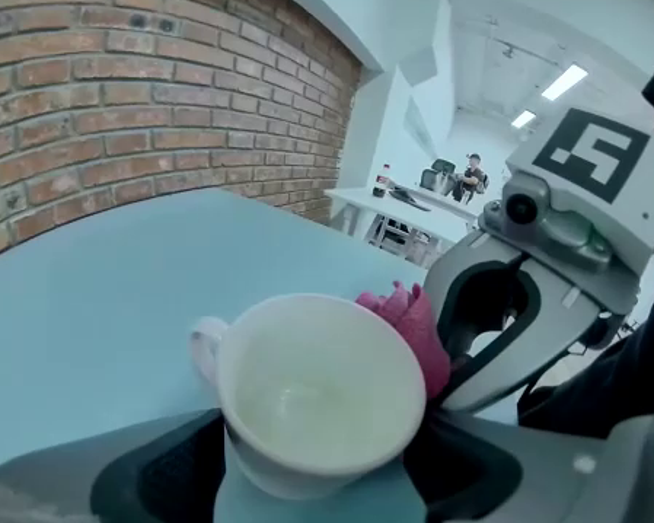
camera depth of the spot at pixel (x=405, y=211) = 36 inches.
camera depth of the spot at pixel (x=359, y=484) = 4 inches.
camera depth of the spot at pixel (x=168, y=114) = 17 inches.
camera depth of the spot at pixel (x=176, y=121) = 18 inches.
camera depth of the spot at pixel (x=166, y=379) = 5 inches.
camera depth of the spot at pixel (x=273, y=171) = 33 inches.
